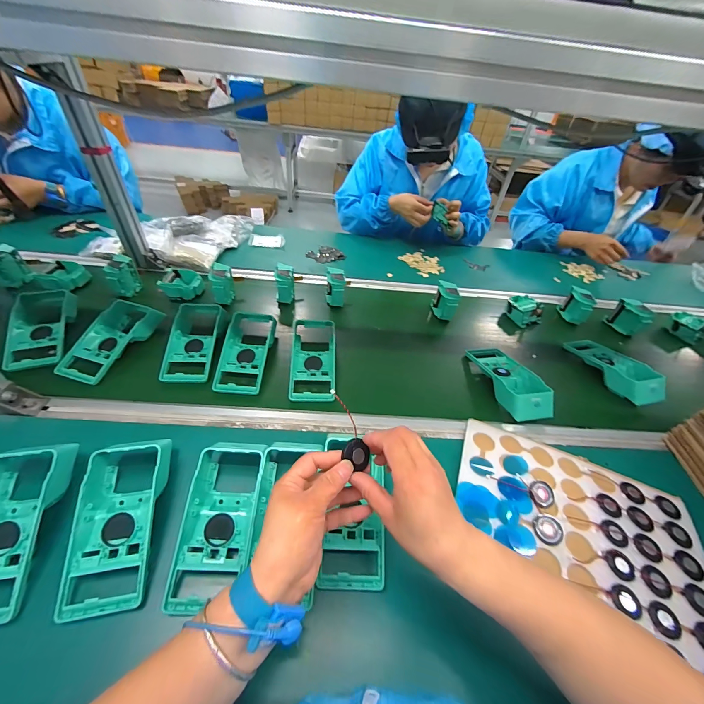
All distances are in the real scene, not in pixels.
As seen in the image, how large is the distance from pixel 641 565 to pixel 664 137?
1038 millimetres

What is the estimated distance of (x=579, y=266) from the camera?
1.023 metres

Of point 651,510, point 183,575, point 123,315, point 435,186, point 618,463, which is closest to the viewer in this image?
point 183,575

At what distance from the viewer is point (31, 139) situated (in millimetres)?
859

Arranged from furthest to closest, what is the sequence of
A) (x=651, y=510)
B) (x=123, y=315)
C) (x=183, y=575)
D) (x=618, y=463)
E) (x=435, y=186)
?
(x=435, y=186), (x=123, y=315), (x=618, y=463), (x=651, y=510), (x=183, y=575)

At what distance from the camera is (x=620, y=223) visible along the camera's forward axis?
3.515 ft

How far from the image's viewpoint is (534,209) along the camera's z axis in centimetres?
109.8

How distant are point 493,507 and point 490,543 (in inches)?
7.05

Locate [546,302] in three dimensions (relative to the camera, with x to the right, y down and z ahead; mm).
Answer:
(533, -136, 858)

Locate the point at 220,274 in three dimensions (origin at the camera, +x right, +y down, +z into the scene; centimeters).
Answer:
(-29.0, -17.1, 69.5)

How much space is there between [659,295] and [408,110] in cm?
114.1

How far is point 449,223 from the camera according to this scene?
94.2 cm

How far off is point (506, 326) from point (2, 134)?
4.805 ft

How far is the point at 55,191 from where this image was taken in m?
0.926

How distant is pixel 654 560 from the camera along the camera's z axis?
400mm

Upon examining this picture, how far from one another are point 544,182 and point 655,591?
3.715 ft

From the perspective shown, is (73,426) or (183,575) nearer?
(183,575)

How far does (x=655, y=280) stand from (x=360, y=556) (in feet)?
4.816

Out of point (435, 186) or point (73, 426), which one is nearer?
point (73, 426)

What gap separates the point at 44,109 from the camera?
850 millimetres

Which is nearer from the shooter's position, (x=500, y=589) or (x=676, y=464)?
(x=500, y=589)

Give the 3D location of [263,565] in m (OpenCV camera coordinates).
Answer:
(-0.067, 0.162, 0.239)

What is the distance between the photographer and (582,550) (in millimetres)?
401
